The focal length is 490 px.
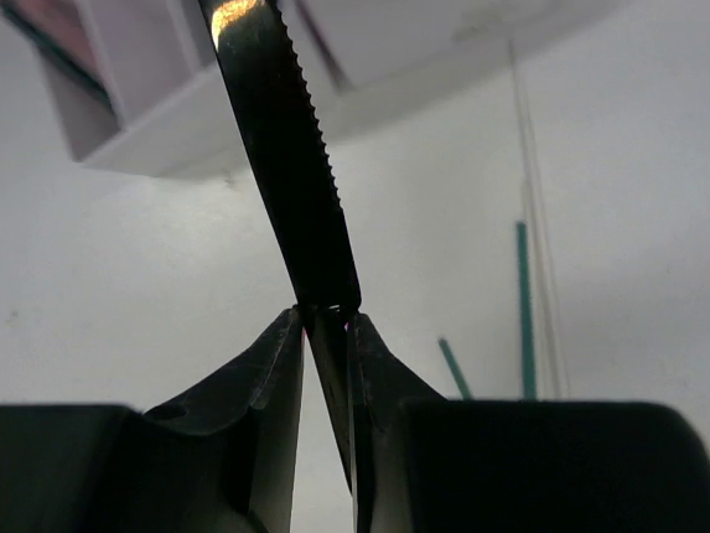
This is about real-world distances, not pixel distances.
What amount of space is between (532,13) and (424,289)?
0.17 metres

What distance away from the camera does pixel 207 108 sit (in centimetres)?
22.7

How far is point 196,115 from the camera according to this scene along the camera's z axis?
23.2 centimetres

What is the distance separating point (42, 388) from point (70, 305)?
0.07 m

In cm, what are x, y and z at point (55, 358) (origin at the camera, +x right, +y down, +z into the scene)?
(-21.8, 6.7, 34.4)

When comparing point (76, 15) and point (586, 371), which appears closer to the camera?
point (76, 15)

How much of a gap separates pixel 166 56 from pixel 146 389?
0.22 metres

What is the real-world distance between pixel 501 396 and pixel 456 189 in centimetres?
13.4

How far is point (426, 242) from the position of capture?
0.31 metres

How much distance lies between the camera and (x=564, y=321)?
0.994ft

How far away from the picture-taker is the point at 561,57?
0.29 metres

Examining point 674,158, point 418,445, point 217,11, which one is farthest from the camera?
point 674,158

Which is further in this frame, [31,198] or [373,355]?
[31,198]

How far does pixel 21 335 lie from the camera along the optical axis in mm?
346

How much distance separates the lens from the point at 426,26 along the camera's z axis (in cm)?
22.9

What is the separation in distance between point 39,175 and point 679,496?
1.317ft

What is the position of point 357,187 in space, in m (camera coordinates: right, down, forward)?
(0.002, -0.051, 0.312)

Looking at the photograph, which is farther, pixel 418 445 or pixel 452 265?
pixel 452 265

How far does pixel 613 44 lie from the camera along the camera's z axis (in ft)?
0.95

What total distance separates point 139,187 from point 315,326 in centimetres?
24.4

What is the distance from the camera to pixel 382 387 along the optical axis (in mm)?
86

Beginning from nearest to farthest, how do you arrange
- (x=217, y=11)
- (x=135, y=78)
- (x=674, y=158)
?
(x=217, y=11), (x=135, y=78), (x=674, y=158)

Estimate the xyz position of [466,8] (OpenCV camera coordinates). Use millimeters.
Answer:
(52, -119, 223)
